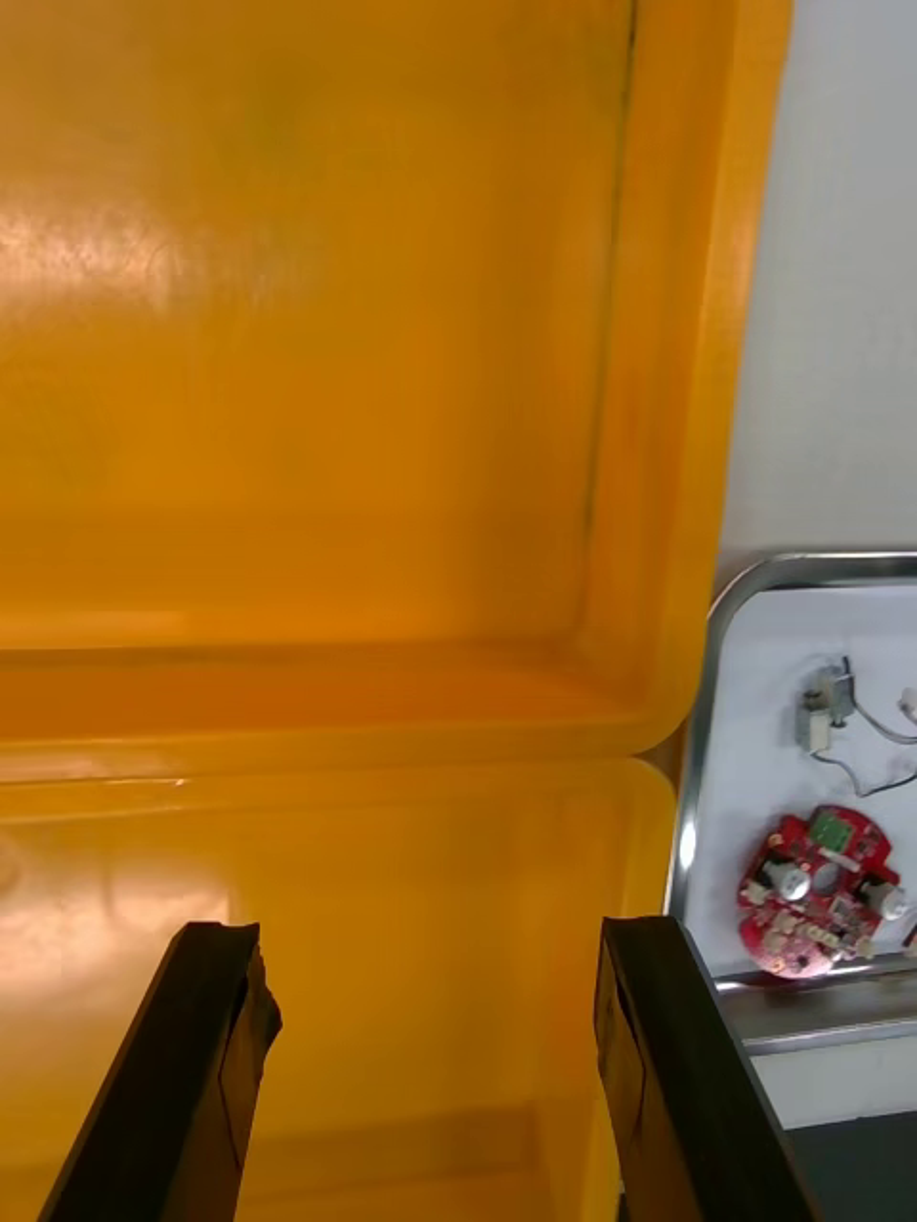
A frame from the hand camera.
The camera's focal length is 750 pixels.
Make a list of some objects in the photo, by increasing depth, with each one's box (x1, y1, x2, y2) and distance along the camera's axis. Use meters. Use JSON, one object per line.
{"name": "yellow plastic bin", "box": [0, 0, 789, 1222], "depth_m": 0.276}
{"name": "small motor with wires", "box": [795, 657, 917, 798], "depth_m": 0.341}
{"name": "small motor with wires", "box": [737, 806, 907, 980], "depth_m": 0.371}
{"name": "metal tray", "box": [667, 552, 917, 1054], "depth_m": 0.385}

